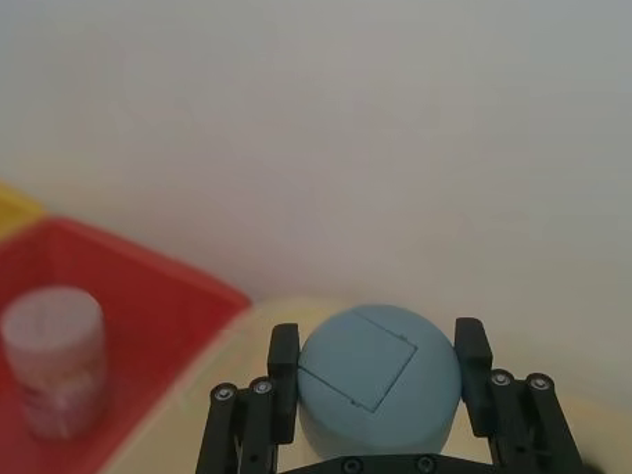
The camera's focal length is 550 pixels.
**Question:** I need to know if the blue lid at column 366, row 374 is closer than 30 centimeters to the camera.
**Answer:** Yes

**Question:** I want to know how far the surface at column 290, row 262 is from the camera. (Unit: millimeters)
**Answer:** Approx. 438 millimeters

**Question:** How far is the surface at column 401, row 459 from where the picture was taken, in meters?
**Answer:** Approx. 0.112 meters

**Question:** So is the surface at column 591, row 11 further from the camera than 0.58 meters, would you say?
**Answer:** No

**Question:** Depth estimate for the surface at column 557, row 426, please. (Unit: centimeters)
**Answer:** Approx. 13.3 centimeters

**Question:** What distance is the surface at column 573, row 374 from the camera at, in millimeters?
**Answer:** Approx. 376 millimeters

